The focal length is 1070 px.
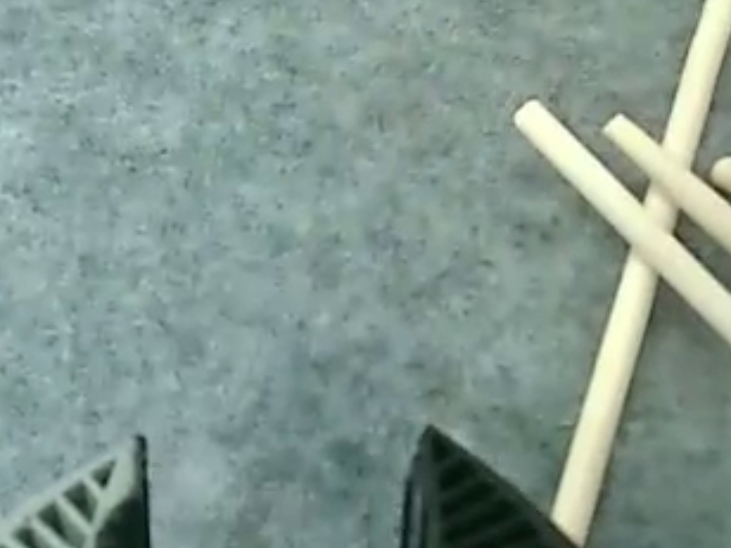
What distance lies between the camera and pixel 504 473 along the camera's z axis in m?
0.169

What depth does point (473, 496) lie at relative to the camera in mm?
117

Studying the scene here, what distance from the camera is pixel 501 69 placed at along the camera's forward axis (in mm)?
194

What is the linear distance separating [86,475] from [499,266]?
0.088 meters

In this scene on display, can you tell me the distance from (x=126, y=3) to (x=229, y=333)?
6.9 cm

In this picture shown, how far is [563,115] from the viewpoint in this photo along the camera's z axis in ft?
0.626

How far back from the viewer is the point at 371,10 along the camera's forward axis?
197 millimetres

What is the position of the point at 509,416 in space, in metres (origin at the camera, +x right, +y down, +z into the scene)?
(0.023, 0.023, 0.173)

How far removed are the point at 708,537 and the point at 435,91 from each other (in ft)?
0.282

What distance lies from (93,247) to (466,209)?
0.211 ft

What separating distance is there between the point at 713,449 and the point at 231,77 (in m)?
0.102

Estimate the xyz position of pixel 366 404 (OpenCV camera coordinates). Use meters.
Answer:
(0.000, 0.021, 0.173)

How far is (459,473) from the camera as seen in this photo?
122mm

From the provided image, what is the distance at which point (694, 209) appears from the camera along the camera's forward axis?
7.24 inches

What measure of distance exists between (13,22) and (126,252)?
5.4 centimetres

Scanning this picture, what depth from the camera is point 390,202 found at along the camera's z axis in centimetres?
18.5

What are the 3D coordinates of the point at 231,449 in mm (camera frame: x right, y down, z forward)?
(-21, 28, 168)

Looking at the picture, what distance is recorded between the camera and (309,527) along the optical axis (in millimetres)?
164
